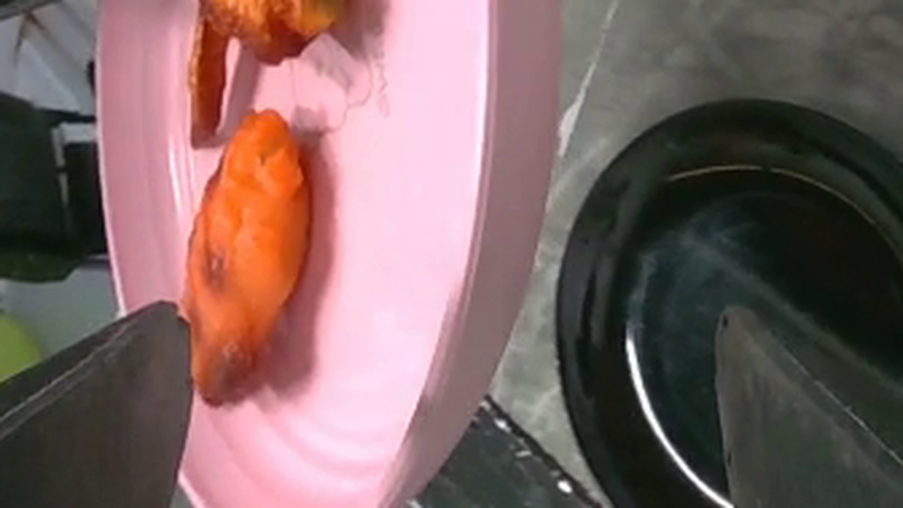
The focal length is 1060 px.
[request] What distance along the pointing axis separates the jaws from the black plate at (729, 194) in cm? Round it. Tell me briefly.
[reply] Around 12 cm to go.
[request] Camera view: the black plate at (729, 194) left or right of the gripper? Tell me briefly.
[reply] Going by the photo, right.
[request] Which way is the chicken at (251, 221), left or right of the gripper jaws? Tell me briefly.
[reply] The chicken at (251, 221)? left.
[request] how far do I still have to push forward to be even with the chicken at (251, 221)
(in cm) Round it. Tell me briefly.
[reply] 6 cm forward.
